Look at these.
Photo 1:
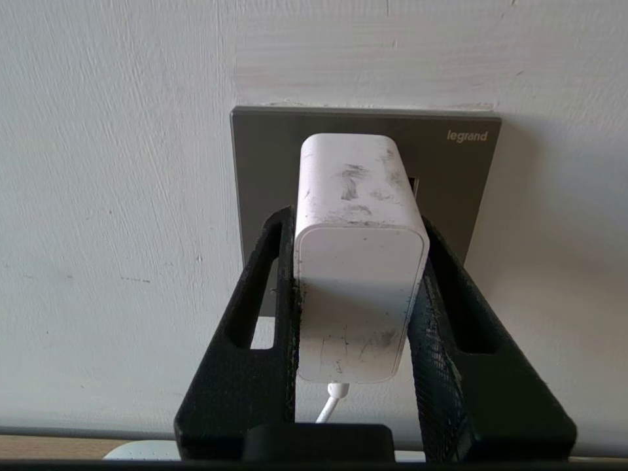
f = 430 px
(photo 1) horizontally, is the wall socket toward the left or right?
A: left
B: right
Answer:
B
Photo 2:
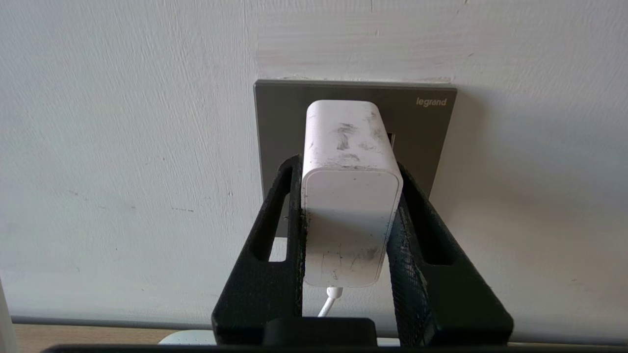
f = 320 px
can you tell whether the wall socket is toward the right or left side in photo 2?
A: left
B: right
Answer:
B
